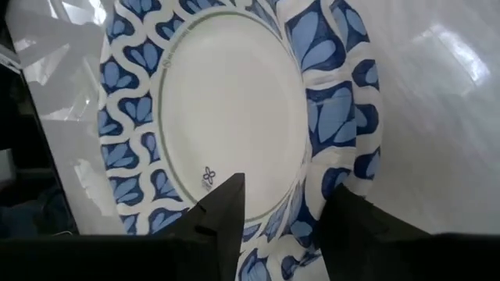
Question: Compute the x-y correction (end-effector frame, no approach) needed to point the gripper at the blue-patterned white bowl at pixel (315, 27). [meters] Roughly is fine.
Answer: Right by 0.01 m, up by 0.06 m.

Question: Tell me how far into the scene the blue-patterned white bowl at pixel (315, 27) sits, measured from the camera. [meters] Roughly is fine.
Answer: 0.08 m.

